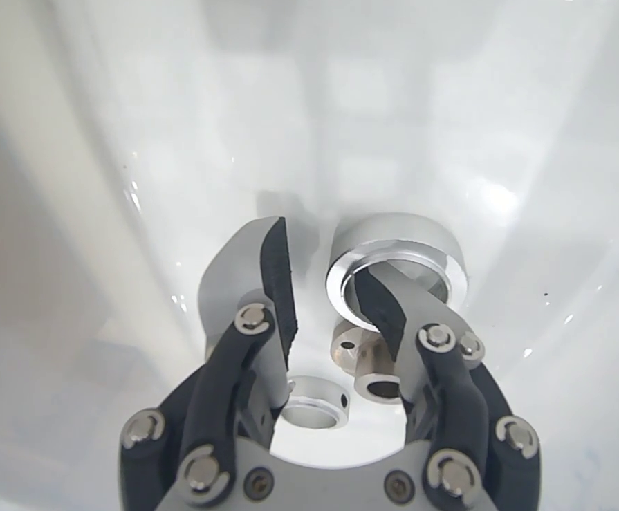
Is pixel (403, 458) less than 3.8 centimetres from the camera?
Answer:
no
Hey, which is nearer the camera, pixel (99, 178) or pixel (167, 467)?
Answer:
pixel (167, 467)
How far is pixel (356, 202) from me, looking through this camera? A rough figure will do. Write numbers in words.
Answer:
eleven centimetres
Tell me how far into the scene pixel (164, 192) sits, measured from the camera. A rough figure will do. Write numbers in words.
Answer:
twelve centimetres
Compute the norm of the vector from pixel (356, 202) to pixel (167, 467). A rough figure will do. Write numbers in words.
Answer:
nine centimetres
How far back from the lens is pixel (481, 151)? A rough figure will do. Write numbers in words.
Answer:
nine centimetres
How far is pixel (317, 172) from me, looking through this camera? A rough figure will do. Write numbers in words.
Answer:
eleven centimetres
